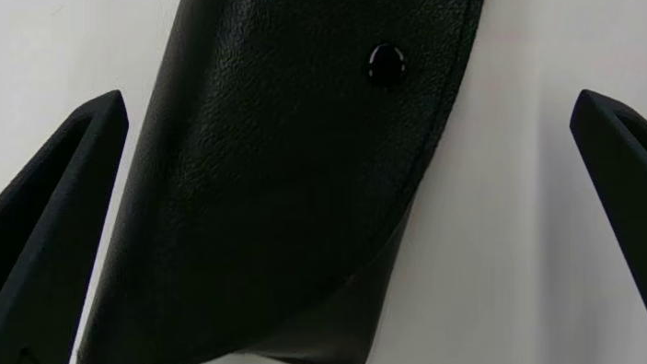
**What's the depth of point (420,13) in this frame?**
Estimated at 0.126 m.

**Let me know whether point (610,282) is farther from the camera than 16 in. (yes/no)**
No

